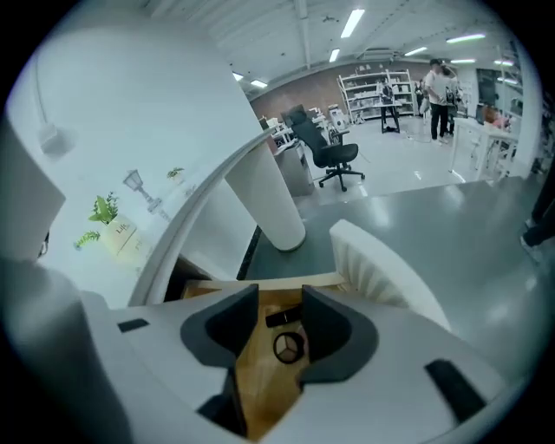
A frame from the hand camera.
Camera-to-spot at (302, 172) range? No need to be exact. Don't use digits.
One hundred sixty-five centimetres.
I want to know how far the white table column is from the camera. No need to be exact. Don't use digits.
Sixty-nine centimetres.
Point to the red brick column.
No red brick column in view.
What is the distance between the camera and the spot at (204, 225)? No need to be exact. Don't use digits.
Sixty-eight centimetres.
